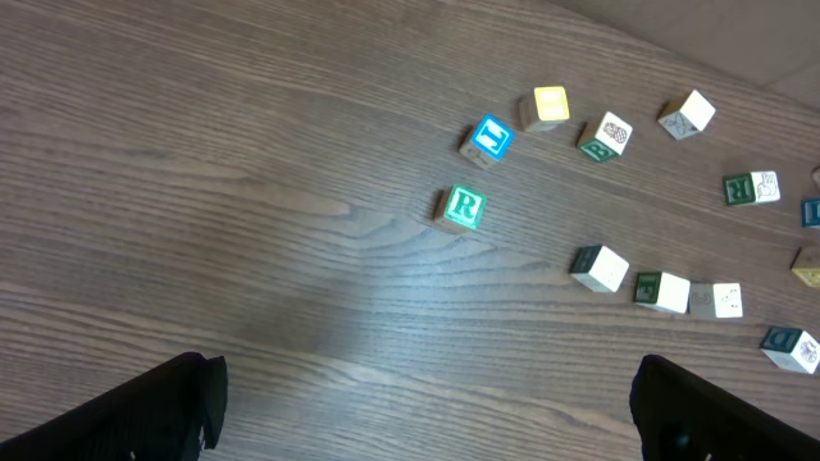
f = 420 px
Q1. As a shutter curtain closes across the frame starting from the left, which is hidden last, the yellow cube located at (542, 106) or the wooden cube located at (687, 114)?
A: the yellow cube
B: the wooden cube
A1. B: the wooden cube

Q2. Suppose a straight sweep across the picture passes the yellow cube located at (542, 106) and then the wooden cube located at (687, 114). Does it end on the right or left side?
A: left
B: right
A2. B: right

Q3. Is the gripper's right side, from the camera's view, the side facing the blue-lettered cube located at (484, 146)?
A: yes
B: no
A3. A: yes

